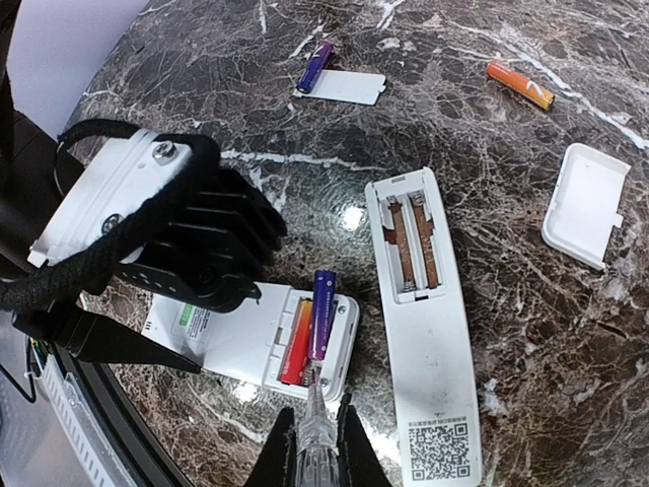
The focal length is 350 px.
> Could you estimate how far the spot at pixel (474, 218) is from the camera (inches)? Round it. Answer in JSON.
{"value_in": 6}
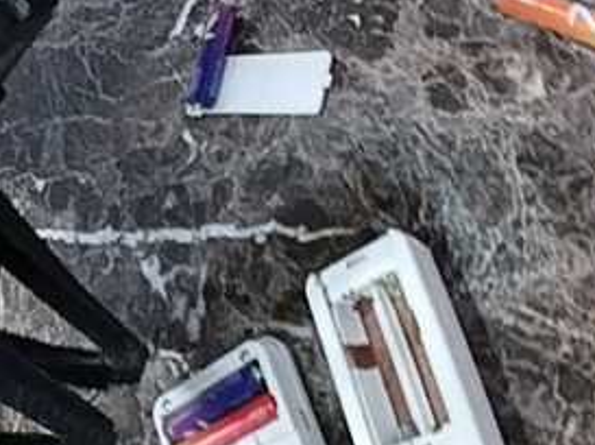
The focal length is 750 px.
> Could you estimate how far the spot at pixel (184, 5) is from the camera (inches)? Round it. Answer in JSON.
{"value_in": 12}
